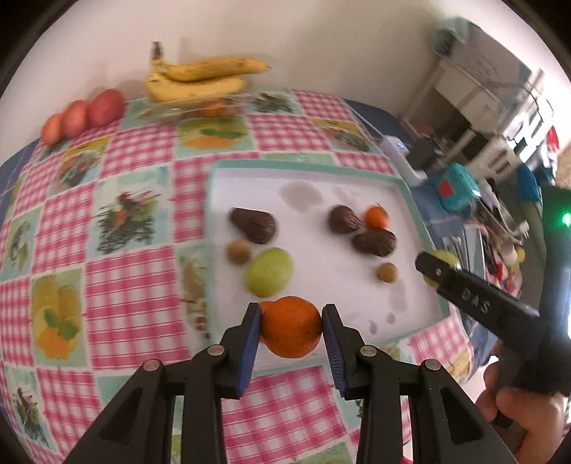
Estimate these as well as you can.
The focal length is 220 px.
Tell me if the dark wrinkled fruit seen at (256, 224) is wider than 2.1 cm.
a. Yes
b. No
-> a
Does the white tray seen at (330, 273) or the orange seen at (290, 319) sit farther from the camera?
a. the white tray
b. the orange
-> a
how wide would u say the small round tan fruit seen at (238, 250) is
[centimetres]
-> 2.4 cm
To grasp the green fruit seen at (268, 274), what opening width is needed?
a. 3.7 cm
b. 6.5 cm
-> a
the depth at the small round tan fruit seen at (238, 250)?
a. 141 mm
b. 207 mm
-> b
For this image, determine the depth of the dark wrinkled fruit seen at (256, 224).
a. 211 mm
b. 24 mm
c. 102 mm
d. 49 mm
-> a
